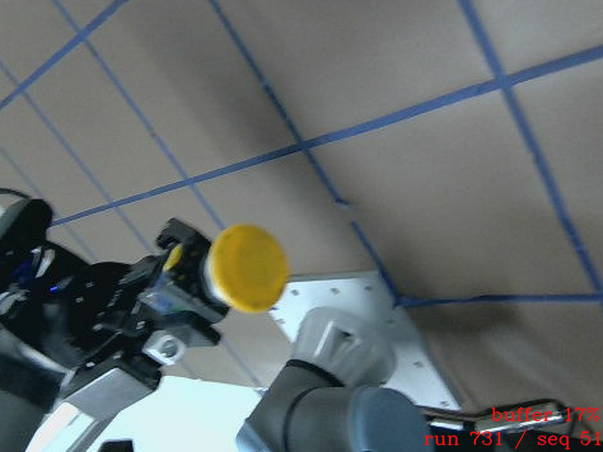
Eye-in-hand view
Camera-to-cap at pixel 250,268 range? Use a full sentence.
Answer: From the viewpoint of this photo, the cap at pixel 250,268 is 0.342 metres away.
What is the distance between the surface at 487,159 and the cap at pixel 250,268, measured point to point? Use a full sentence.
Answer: Between the surface at 487,159 and the cap at pixel 250,268, the distance is 0.297 metres.
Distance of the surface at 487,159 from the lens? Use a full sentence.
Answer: From the lens, the surface at 487,159 is about 0.547 metres away.
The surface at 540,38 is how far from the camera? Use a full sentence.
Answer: The surface at 540,38 appears at a camera distance of 0.456 metres.
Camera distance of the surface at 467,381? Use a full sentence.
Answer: Looking through the camera, the surface at 467,381 is about 0.763 metres away.
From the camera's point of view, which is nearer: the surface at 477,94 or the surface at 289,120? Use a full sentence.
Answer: In the comparison between the surface at 477,94 and the surface at 289,120, the closer to the camera is the surface at 477,94.
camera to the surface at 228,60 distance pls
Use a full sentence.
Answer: From the viewpoint of this photo, the surface at 228,60 is 0.654 metres away.
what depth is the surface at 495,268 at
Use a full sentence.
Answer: Measured from the camera, the surface at 495,268 is 0.624 metres away.
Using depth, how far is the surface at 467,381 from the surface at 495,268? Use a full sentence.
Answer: Measured in 3D, the distance from the surface at 467,381 to the surface at 495,268 is 0.208 metres.
